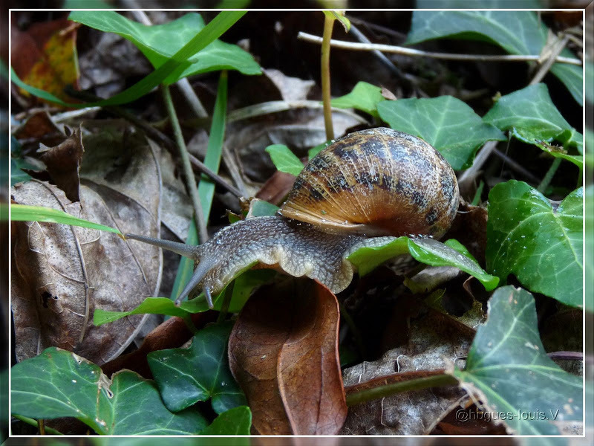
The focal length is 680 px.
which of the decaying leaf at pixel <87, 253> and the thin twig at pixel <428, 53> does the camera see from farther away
The thin twig is the more distant one.
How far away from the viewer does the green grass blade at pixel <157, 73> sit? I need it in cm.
Estimated at 14.2 cm.
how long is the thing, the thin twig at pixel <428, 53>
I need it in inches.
Maybe 2.7 in.
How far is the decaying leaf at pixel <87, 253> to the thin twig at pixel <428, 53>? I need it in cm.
~9.3 cm
